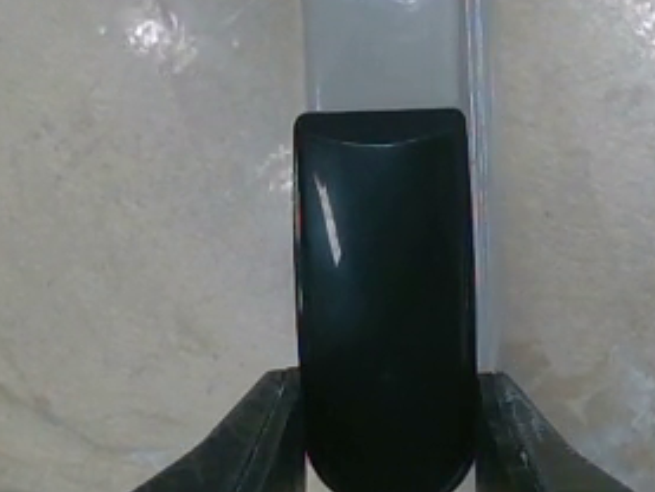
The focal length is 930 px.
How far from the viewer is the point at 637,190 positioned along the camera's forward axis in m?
0.177

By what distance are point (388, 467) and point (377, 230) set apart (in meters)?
0.037

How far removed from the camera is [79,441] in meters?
0.211

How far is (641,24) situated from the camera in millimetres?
169

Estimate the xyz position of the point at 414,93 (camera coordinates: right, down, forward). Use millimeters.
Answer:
(13, -22, 133)

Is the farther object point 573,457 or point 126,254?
point 126,254

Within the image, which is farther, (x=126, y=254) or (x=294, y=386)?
(x=126, y=254)

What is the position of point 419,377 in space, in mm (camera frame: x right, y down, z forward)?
(14, 20, 137)

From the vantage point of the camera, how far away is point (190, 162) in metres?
0.190

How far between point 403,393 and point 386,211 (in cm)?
2.8

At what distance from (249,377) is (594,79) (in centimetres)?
9.4

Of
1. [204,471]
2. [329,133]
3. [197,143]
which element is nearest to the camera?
[204,471]

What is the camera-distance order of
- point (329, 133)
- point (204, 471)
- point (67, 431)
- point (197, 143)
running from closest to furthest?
point (204, 471), point (329, 133), point (197, 143), point (67, 431)

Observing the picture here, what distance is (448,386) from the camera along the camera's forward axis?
0.137 m

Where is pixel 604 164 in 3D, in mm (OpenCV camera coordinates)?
(53, -16, 177)

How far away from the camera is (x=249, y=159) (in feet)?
0.616

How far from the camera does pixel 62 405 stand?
209mm

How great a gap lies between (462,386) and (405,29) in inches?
2.07

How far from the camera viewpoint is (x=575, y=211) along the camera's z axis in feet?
0.591

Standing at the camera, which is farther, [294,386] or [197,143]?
[197,143]

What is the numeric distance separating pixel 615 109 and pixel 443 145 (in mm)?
60

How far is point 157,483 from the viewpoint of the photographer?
0.098m
